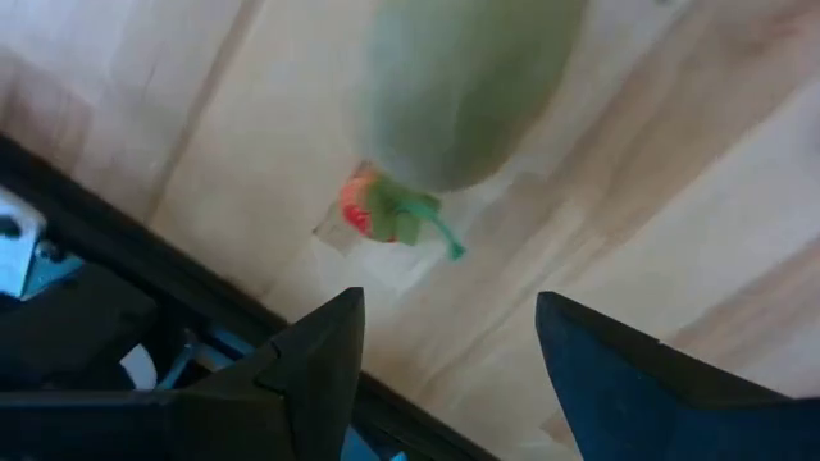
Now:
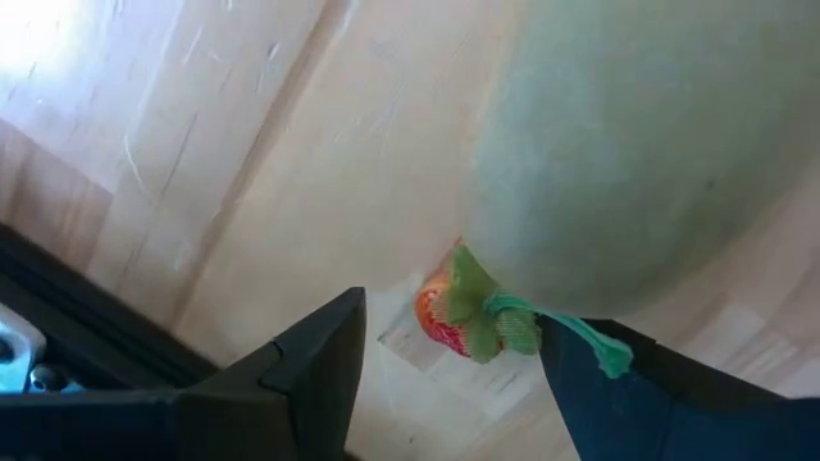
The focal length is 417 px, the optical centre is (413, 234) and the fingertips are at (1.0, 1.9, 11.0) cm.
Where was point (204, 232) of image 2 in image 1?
[172, 143]
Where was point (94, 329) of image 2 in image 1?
[85, 217]
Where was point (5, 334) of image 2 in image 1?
[12, 215]
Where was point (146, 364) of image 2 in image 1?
[127, 248]
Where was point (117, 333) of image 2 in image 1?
[104, 222]
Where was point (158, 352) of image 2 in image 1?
[138, 241]
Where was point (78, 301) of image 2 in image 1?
[70, 195]
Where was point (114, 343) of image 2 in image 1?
[102, 229]
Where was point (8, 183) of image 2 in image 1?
[2, 94]
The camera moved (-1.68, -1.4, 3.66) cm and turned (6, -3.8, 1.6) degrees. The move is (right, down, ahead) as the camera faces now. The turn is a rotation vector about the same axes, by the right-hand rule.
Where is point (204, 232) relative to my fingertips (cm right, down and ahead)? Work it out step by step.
Match in image 1: (172, 143)
Lens distortion: small
With the camera's turn undone = (172, 143) rotated by (-6, 3.8, -1.6) degrees = (209, 196)
Disparity in y = 196 - 232 = -36 px
Pixels from centre = 196 - 234 = -38 px
Depth = (focal length * move down - pixels from centre * move ahead) / disparity = (417 * (-1.4) - (-38) * 3.66) / (-36) = (-583.8 - (-139.08)) / (-36) = -444.72 / (-36) = 12.4 cm
Right of the camera = (x - centre x) * depth / focal length = (204 - 413) * 12.4 / 417 = -6.2 cm
Down from the camera = (y - centre y) * depth / focal length = (232 - 234) * 12.4 / 417 = -0.1 cm
From the fingertips = (right, down, depth) - fingertips = (-6.2, -0.1, 12.4) - (1.0, 1.9, 11.0) = (-7.2, -2.0, 1.4) cm
Between the fingers? no
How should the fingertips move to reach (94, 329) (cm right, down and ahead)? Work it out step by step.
Match in image 1: (85, 217)
Lens distortion: small
With the camera's turn undone = (85, 217) rotated by (-6, 3.8, -1.6) degrees = (127, 269)
Disparity in y = 269 - 329 = -60 px
Pixels from centre = 269 - 234 = 35 px
Depth = (focal length * move down - pixels from centre * move ahead) / disparity = (417 * (-1.4) - 35 * 3.66) / (-60) = (-583.8 - 128.1) / (-60) = -711.9 / (-60) = 11.9 cm
Right of the camera: about -9.3 cm
Down from the camera: about 2.8 cm
From the fingertips = (right, down, depth) - fingertips = (-9.3, 2.8, 11.9) - (1.0, 1.9, 11.0) = (-10.3, 0.9, 0.9) cm
Between the fingers? no
